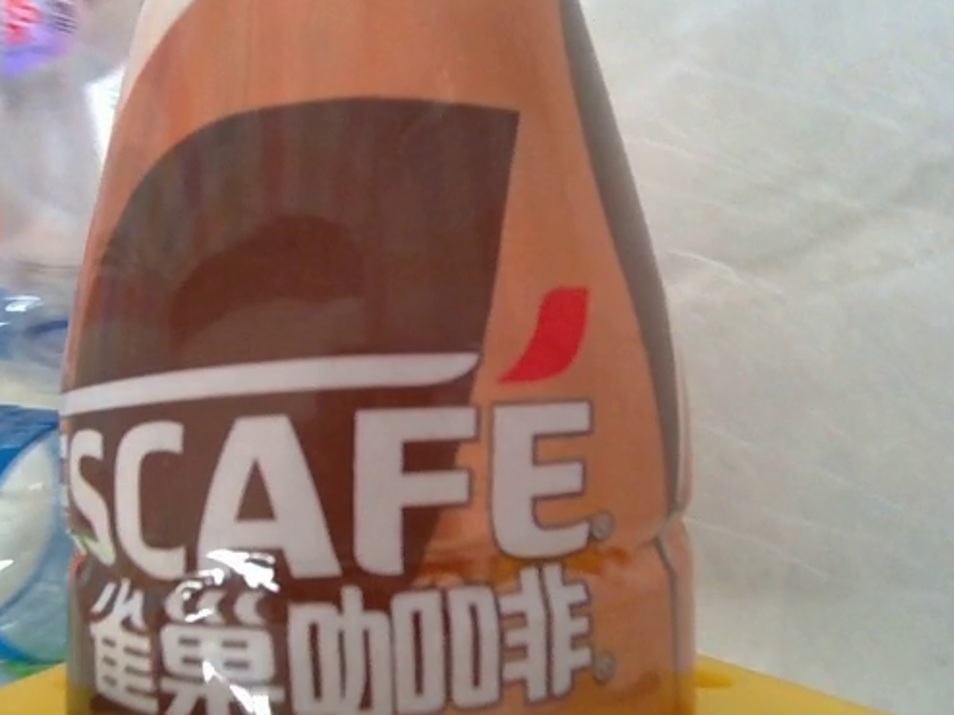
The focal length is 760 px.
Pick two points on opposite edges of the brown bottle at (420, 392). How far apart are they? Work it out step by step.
Real size: about 4.9 cm
Edges: (68, 392), (678, 392)
Size in pixels = 678 - 68 = 610 px
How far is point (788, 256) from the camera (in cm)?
16.6
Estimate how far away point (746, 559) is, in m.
0.15
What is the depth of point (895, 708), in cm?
13.7
